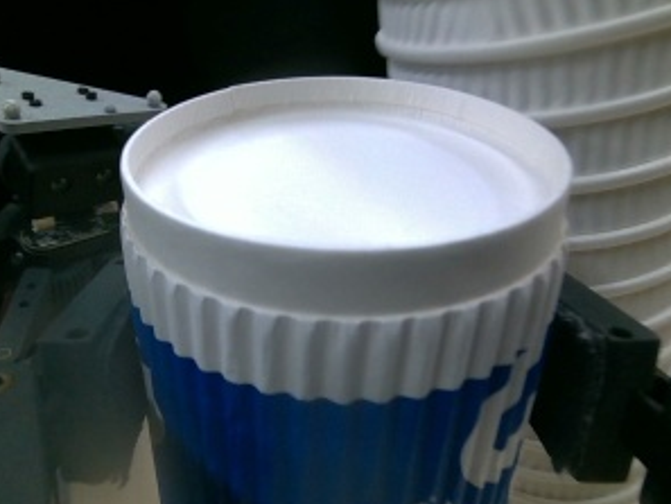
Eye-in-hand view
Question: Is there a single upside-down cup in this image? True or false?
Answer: true

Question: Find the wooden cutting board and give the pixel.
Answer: I'd need a view that shows the wooden cutting board, and this one doesn't.

